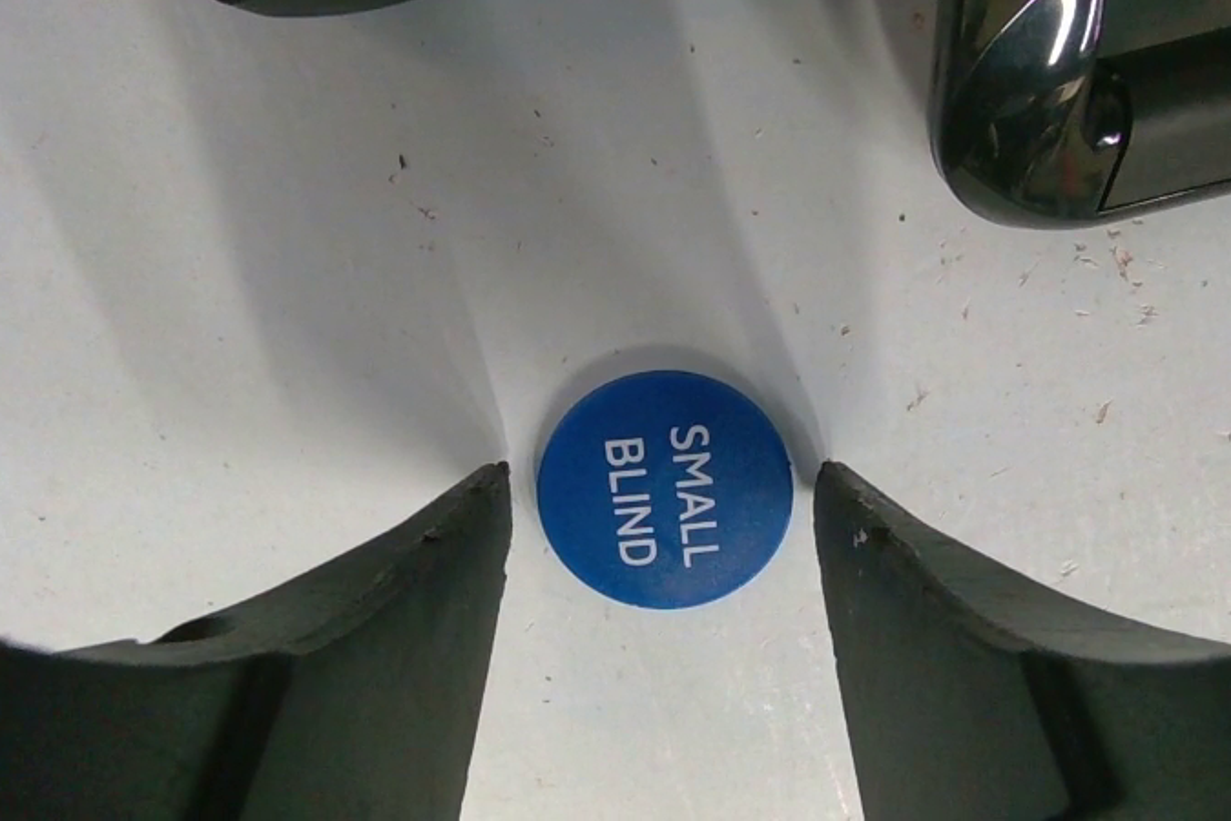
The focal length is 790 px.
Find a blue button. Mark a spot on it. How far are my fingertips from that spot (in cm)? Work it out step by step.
Where the fingertips would meet: pixel (662, 485), depth ≈ 14.9 cm
Blue button: pixel (662, 475), depth ≈ 14.7 cm
Forward = object depth - fingertip depth = 14.7 - 14.9 = -0.2 cm
Right of the fingertips ≈ 0.0 cm
Down from the fingertips ≈ -0.2 cm
Distance = √(forward² + right² + down²) = √((-0.2)² + 0.0² + (-0.2)²) = 0.3 cm
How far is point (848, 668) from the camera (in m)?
0.124
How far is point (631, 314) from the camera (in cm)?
14.2
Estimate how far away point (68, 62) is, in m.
0.128
